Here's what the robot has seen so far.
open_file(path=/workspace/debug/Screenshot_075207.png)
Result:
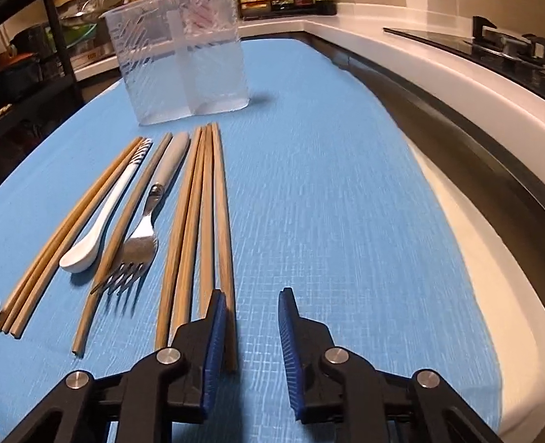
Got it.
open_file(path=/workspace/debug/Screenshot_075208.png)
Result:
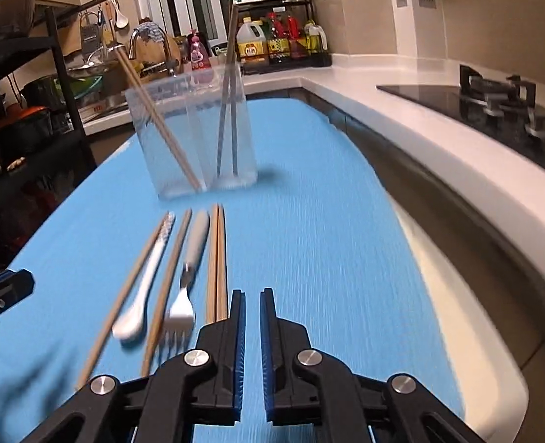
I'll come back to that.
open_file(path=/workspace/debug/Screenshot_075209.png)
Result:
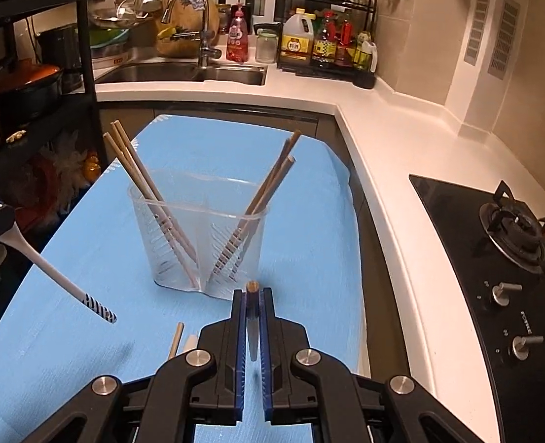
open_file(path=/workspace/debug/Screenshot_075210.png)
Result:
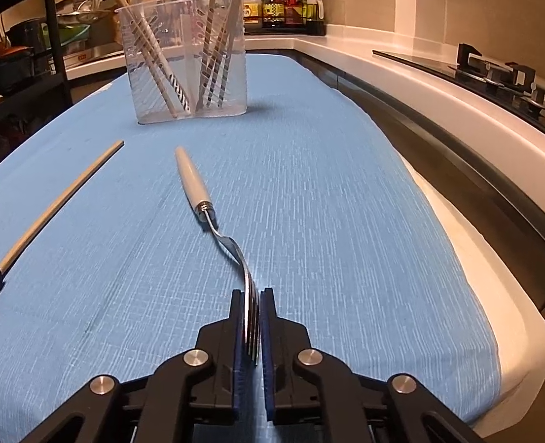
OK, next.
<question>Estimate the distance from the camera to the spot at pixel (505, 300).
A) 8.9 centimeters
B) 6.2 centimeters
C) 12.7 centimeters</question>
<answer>C</answer>
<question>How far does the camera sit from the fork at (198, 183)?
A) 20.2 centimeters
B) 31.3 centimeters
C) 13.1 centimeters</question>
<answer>A</answer>
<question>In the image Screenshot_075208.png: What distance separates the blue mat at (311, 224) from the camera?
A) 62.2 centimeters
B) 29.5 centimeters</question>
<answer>B</answer>
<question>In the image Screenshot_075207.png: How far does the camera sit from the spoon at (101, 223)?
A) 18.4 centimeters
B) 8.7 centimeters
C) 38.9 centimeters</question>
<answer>A</answer>
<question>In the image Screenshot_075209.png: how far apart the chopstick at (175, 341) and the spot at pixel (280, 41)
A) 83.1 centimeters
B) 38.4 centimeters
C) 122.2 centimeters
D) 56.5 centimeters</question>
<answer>C</answer>
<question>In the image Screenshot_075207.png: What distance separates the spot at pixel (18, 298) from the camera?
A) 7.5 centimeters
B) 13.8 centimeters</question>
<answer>B</answer>
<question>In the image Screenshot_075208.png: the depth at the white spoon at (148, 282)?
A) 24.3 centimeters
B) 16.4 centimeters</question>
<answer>A</answer>
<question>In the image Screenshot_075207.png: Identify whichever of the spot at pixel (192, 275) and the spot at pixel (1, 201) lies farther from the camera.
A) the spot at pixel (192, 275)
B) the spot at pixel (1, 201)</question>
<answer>B</answer>
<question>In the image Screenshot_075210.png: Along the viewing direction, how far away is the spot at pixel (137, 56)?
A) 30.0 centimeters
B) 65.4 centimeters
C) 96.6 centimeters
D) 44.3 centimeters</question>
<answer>A</answer>
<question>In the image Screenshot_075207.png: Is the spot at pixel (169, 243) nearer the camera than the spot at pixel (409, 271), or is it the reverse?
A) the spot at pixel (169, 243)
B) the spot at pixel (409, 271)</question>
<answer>B</answer>
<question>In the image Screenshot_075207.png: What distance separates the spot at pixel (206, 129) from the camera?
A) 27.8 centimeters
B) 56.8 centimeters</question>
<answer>A</answer>
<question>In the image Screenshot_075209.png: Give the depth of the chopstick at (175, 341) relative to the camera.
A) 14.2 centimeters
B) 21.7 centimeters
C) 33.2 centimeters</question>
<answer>C</answer>
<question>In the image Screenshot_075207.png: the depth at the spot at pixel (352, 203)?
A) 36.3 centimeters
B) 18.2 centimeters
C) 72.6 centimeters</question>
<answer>B</answer>
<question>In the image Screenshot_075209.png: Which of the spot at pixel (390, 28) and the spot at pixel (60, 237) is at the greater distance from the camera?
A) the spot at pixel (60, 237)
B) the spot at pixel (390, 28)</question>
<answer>B</answer>
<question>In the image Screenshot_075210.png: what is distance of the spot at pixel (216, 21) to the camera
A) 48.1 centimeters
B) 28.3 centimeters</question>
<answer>B</answer>
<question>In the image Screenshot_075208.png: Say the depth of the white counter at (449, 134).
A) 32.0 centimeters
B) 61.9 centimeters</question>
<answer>A</answer>
